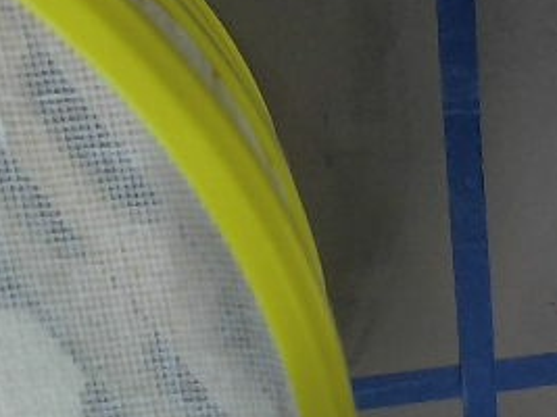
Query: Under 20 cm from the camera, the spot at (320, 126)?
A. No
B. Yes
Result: A.
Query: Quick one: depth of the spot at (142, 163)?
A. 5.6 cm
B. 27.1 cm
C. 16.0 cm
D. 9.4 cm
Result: C.
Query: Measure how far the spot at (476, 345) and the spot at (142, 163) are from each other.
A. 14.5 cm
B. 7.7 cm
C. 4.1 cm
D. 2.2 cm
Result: A.
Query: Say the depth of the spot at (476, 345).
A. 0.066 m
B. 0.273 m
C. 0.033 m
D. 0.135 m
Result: B.
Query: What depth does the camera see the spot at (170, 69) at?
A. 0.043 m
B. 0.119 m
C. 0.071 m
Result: B.
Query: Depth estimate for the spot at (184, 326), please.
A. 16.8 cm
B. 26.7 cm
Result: A.
